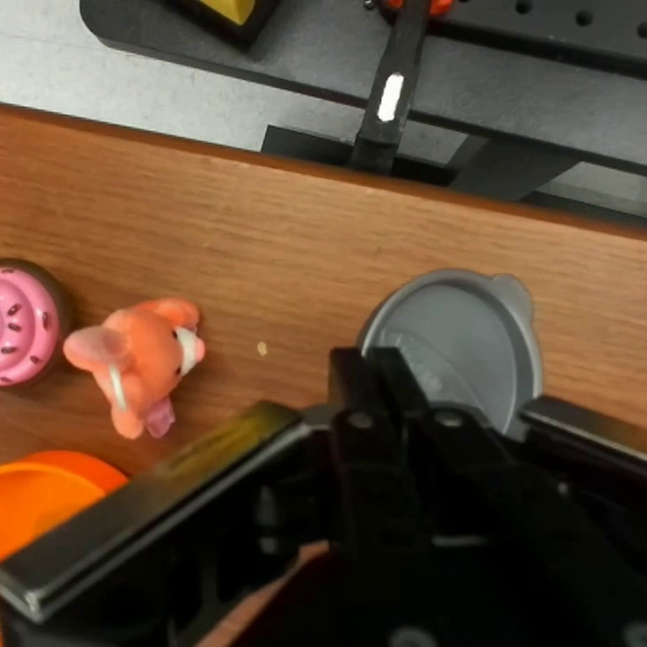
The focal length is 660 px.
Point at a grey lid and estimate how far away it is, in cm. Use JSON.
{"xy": [455, 317], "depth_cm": 19.0}
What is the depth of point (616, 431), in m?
0.12
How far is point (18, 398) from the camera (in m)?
0.29
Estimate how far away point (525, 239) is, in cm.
26.4
